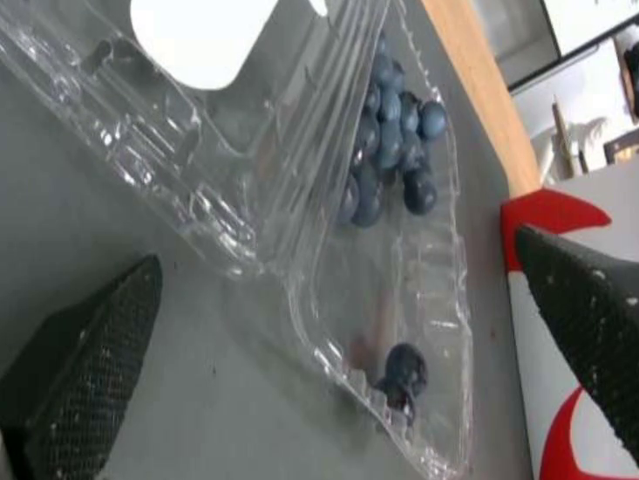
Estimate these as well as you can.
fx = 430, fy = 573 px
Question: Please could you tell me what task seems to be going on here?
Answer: Possibly handling blueberries or their container

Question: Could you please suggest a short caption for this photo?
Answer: Blueberries in an open clear container

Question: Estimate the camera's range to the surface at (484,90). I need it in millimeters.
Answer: 571 millimetres

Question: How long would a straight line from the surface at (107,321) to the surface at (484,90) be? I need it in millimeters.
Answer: 574 millimetres

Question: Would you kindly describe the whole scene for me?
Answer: An open clear plastic clamshell container lies on a grey surface, with a cluster of blueberries towards one end and a few more near the other. Dark, textured gripper fingers show at the left and right edges. A red and white object is on the right, with a wooden edge and a blurry background beyond.

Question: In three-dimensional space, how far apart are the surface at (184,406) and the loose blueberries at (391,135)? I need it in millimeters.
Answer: 153 millimetres

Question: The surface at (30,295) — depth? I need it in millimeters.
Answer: 94 millimetres

